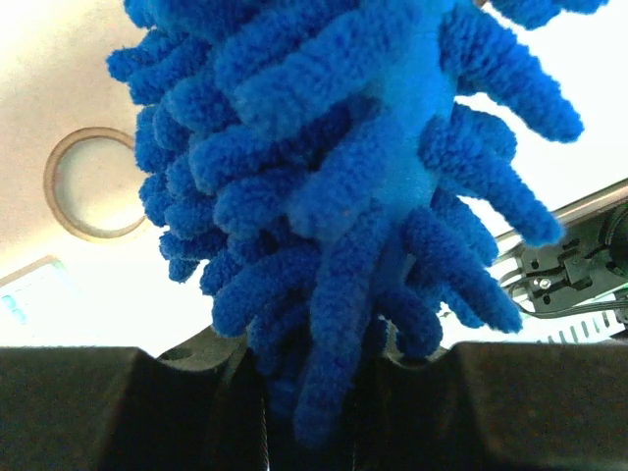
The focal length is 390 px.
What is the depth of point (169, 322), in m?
0.33
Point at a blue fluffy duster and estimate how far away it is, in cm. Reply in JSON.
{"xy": [310, 152], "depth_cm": 7.2}
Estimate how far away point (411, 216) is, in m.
0.08
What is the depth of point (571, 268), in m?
0.33
